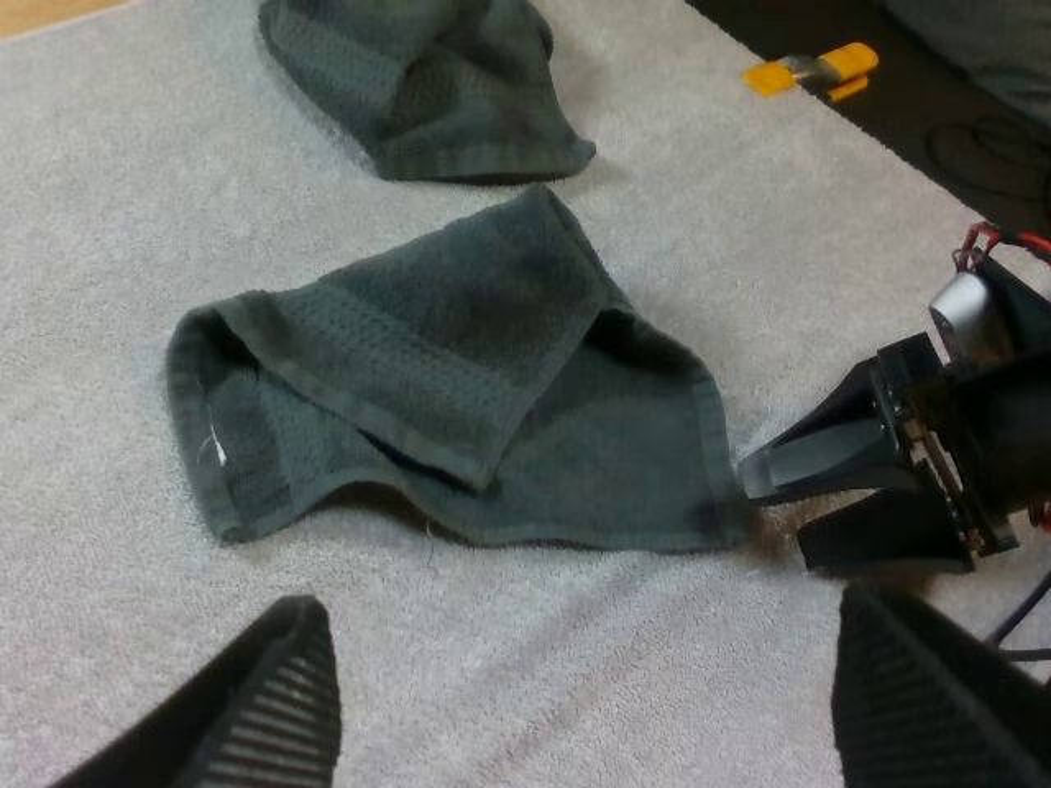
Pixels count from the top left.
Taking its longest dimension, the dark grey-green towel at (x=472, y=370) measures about 27.0 cm.
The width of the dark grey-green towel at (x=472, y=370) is 15.6 cm.
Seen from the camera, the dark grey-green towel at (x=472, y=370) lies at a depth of 48.3 cm.
